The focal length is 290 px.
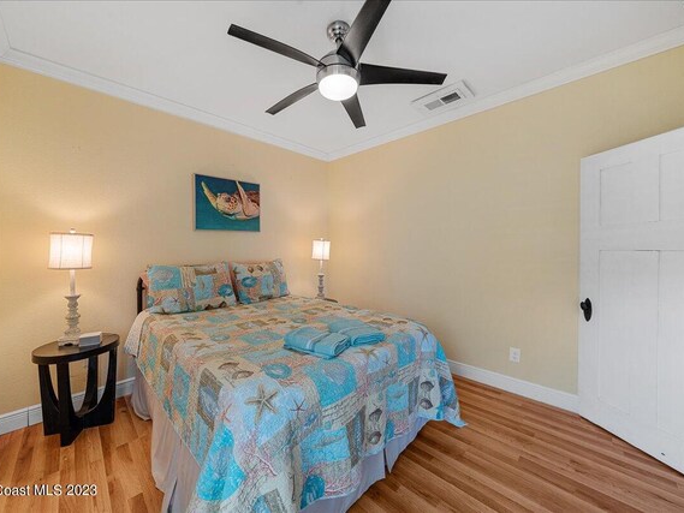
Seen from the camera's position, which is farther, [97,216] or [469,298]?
[469,298]

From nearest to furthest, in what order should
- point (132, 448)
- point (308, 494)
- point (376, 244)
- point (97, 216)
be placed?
point (308, 494) < point (132, 448) < point (97, 216) < point (376, 244)

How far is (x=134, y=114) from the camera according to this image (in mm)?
2553

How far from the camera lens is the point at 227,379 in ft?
4.14

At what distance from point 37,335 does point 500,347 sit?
12.4ft

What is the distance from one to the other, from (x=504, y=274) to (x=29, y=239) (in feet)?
12.6

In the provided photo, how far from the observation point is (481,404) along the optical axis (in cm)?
248

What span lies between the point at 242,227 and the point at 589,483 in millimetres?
3381

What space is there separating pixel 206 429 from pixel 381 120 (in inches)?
124

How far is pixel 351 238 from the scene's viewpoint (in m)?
4.08

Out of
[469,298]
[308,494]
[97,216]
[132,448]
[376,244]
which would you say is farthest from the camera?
[376,244]

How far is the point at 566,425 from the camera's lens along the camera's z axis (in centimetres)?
220

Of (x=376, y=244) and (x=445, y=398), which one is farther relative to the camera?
(x=376, y=244)

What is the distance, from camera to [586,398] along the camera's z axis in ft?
7.46

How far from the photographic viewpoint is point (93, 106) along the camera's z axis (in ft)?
7.67

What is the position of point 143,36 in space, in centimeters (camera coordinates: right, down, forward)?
(-133, -147, 191)

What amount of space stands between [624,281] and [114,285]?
12.7 ft

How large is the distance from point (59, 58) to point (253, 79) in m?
1.37

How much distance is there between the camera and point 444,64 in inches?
90.1

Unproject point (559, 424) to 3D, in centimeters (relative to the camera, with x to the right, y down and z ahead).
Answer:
(158, 123, 221)

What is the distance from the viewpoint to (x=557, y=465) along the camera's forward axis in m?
1.81

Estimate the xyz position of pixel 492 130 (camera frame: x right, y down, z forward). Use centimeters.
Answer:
(139, -118, 280)
